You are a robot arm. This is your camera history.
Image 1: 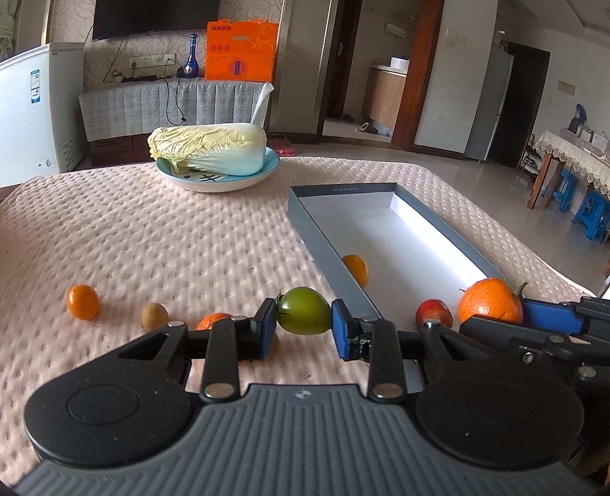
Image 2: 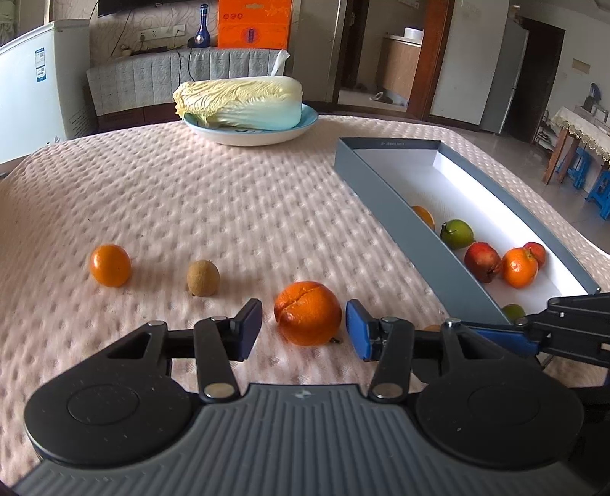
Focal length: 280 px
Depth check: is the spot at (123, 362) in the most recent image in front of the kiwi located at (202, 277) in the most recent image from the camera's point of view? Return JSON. {"result": true}
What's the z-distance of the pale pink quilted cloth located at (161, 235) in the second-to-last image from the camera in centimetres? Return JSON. {"result_cm": 30}
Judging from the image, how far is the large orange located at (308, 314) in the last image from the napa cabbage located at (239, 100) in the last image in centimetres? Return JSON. {"result_cm": 33}
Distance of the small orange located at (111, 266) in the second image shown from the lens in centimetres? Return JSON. {"result_cm": 16}
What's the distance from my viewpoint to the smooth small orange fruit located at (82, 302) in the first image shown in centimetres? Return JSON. {"result_cm": 18}
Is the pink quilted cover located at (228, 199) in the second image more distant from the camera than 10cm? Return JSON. {"result": true}
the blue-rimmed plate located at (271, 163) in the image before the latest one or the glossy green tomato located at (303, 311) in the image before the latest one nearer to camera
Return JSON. {"result": "glossy green tomato"}
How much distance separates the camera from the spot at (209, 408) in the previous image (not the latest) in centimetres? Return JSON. {"result_cm": 5}
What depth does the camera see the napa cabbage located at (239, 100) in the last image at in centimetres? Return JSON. {"result_cm": 35}
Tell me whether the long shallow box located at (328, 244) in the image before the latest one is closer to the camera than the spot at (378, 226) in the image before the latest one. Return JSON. {"result": true}
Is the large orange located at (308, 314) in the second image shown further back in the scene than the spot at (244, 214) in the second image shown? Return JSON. {"result": false}
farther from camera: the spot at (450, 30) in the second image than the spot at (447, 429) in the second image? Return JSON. {"result": true}
